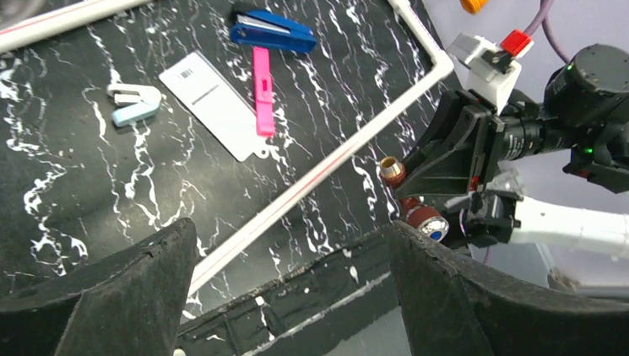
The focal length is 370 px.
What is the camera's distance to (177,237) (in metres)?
0.121

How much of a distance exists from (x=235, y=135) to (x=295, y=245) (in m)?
0.190

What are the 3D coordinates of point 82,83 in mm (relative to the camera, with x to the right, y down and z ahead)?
(-308, -125, 466)

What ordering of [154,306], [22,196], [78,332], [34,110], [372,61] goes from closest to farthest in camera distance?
[78,332] → [154,306] → [22,196] → [34,110] → [372,61]

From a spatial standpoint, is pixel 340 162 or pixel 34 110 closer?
pixel 34 110

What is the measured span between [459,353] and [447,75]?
825 mm

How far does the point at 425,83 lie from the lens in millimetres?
783

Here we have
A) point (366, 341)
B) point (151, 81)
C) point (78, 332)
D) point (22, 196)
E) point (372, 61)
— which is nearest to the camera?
point (78, 332)

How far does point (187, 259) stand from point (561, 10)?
2.744 feet

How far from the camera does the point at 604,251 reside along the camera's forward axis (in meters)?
0.538

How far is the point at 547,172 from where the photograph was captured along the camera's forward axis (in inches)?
32.11

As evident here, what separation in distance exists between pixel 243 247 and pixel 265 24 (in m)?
0.368

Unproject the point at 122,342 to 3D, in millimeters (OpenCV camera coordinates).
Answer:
(-46, 39, 83)

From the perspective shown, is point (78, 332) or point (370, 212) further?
point (370, 212)

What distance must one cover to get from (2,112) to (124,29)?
0.642 ft

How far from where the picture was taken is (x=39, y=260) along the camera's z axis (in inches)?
15.51

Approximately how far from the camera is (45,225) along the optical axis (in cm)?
40.6

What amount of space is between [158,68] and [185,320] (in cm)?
35.3

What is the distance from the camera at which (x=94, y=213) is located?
17.06 inches

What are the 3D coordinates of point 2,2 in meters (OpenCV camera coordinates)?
(-0.398, -0.225, 0.442)

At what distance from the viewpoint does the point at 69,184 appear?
0.429 m

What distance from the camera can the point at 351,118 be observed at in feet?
2.210

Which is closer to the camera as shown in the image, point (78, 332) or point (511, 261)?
point (78, 332)
